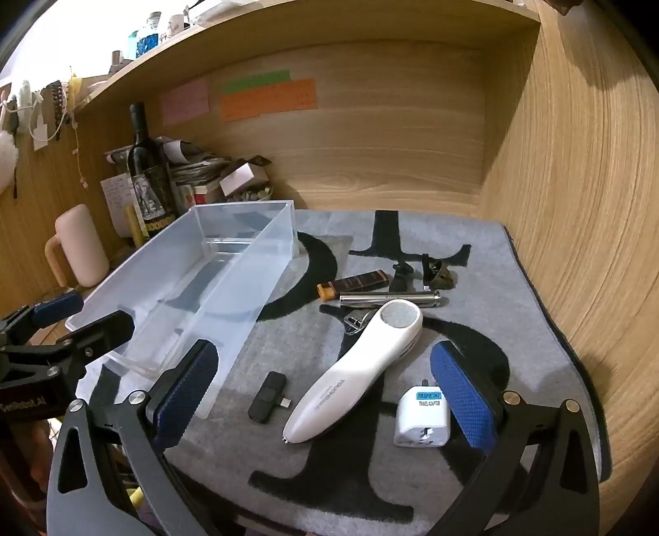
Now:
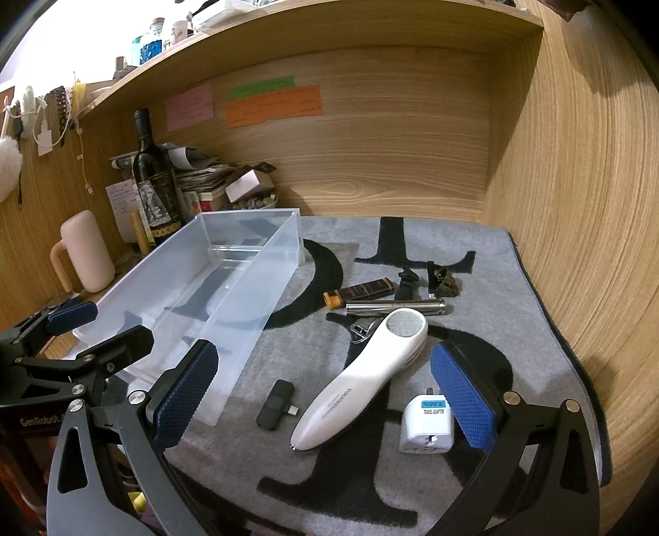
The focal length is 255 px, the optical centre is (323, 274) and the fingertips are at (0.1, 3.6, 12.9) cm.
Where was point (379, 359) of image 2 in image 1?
[372, 351]
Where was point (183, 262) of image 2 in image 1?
[176, 255]
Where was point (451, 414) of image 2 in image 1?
[447, 406]
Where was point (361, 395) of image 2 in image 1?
[355, 386]
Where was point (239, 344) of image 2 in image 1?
[232, 336]
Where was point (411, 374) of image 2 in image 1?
[405, 366]
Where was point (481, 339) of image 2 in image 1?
[476, 331]
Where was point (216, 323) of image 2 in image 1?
[207, 314]
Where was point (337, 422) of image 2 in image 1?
[329, 414]
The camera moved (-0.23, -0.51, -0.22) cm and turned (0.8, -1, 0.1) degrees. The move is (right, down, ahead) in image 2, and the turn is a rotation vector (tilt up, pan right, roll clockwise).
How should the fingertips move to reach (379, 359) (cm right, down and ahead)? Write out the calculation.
In image 1: (372, 351)
Lens distortion: small
With the camera's turn undone = (372, 351) rotated by (-0.8, 1, -0.1) degrees = (377, 355)
Parallax in y = 355 - 359 = -4 px, too small to triangulate
Depth by eye ≈ 17.8 cm
Right of the camera ≈ 4.1 cm
Down from the camera ≈ 6.3 cm
From the fingertips = (right, down, depth) - fingertips = (4.1, 6.3, 17.8) - (0.1, 3.6, 12.9) = (4.0, 2.7, 4.9) cm
Between the fingers? no
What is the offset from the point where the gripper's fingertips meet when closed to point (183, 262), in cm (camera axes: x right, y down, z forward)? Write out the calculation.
In image 1: (176, 255)
Lens distortion: too large to triangulate
Depth by eye ≈ 31.0 cm
Right of the camera ≈ -19.1 cm
Down from the camera ≈ -1.6 cm
From the fingertips = (right, down, depth) - fingertips = (-19.1, -1.6, 31.0) - (0.1, 3.6, 12.9) = (-19.2, -5.2, 18.1) cm
Between the fingers? no
